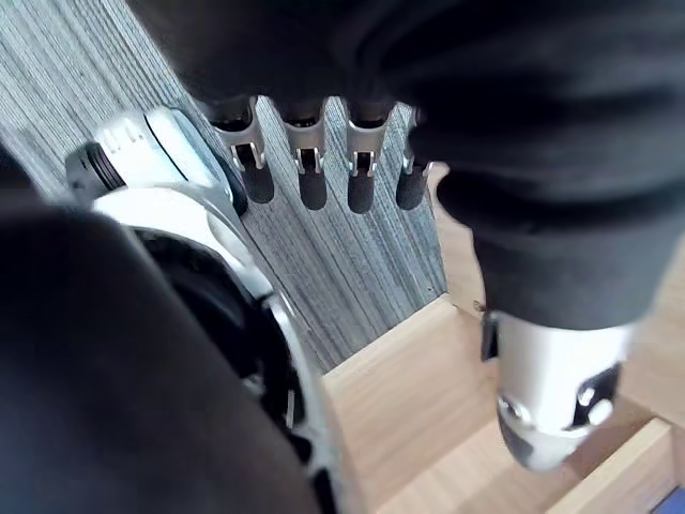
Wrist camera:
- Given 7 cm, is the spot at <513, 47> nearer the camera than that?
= yes
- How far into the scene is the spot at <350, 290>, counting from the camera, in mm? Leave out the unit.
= 699
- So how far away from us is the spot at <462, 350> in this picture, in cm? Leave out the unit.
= 75.4
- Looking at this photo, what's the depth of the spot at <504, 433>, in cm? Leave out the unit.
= 7.4
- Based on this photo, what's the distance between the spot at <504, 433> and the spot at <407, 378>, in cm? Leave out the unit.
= 69.1
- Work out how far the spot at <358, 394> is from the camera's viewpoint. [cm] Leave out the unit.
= 69.5
